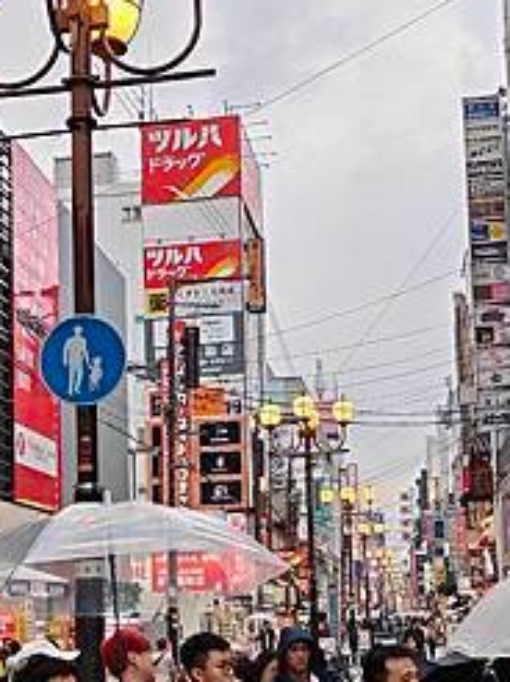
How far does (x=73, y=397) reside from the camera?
8.65 m

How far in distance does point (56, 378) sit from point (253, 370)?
6766 centimetres

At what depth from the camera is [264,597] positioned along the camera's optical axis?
211 ft

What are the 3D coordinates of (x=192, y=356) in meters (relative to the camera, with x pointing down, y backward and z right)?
(0.58, -44.74, -2.24)

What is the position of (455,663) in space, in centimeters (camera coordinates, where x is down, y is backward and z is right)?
(259, -986, 162)

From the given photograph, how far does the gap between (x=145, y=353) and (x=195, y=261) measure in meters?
27.9

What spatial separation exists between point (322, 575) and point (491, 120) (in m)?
33.3

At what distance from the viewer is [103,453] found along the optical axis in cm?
6266

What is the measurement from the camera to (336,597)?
210 ft

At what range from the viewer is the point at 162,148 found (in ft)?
141

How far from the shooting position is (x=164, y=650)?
16.3 m

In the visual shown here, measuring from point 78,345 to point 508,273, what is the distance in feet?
132

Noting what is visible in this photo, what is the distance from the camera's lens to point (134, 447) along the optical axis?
6266 centimetres

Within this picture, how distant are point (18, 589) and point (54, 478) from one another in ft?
92.7

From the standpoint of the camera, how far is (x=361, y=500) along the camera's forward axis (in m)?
48.4

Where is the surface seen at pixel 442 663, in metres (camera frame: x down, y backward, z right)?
(2.35, -8.95, 1.37)

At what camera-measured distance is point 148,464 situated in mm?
66659
